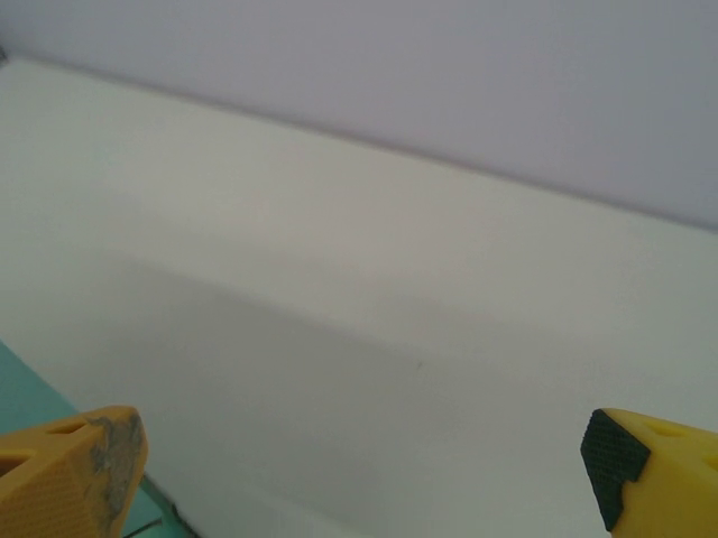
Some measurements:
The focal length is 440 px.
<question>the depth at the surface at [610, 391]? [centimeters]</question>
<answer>33.6 centimeters.</answer>
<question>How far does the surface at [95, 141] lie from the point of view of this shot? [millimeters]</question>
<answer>509 millimeters.</answer>
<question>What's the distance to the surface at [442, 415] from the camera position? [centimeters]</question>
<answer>Estimated at 32.0 centimeters.</answer>
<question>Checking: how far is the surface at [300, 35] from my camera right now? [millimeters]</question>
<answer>Looks like 453 millimeters.</answer>
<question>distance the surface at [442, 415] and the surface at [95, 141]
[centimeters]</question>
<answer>~48.9 centimeters</answer>
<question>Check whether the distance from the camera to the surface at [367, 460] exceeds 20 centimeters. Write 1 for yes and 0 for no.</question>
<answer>1</answer>
